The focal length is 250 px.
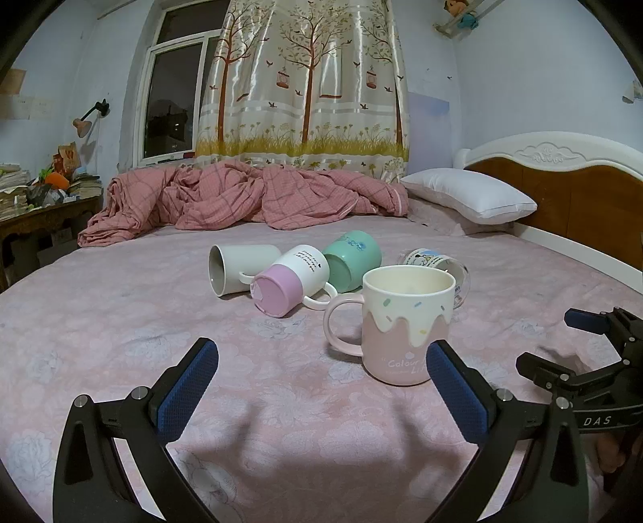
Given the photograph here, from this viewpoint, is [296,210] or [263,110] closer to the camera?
[296,210]

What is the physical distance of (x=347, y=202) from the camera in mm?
1109

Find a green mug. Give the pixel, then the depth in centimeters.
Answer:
(354, 260), 38.7 centimeters

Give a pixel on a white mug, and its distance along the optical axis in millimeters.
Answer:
(237, 268), 352 millimeters

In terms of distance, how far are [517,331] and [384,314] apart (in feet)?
0.776

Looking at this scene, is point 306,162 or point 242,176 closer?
point 242,176

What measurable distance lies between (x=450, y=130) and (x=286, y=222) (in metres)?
1.308

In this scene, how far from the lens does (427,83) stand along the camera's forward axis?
119.4cm

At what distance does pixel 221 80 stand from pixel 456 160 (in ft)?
5.019

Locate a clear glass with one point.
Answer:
[442, 268]

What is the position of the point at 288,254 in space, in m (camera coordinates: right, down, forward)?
(-0.050, -0.021, 0.366)

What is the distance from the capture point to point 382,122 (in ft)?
3.804

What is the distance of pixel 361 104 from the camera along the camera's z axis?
1.103 m

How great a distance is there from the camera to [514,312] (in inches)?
12.00

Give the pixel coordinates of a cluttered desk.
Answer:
(44, 201)

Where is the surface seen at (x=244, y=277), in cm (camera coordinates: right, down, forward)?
(-11.3, 1.3, 34.9)

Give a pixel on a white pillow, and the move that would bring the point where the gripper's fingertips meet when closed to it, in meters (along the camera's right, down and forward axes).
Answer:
(470, 195), offset (0.568, -0.311, 0.663)

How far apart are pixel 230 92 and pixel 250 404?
1466 millimetres

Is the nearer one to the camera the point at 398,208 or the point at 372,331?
the point at 372,331

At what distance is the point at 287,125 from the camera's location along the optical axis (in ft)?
3.894

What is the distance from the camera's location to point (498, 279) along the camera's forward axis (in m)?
0.449

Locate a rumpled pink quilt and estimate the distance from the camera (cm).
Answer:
[241,197], 95.1 cm

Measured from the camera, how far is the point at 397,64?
3.490 ft
